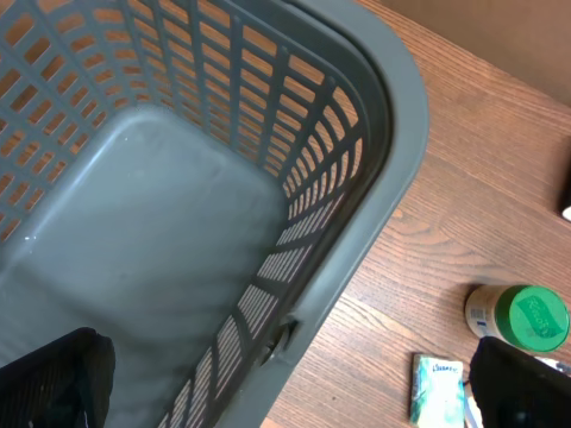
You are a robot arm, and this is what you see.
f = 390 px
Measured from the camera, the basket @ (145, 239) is sixteen inches away.
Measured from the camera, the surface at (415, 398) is sixteen inches away.
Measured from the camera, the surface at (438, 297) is eighteen inches away.
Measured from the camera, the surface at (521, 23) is nineteen inches away.
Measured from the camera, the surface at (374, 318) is eighteen inches away.
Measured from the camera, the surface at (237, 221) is seventeen inches away.
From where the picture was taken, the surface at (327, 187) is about eleven inches away.
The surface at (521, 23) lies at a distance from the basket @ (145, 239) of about twenty inches.
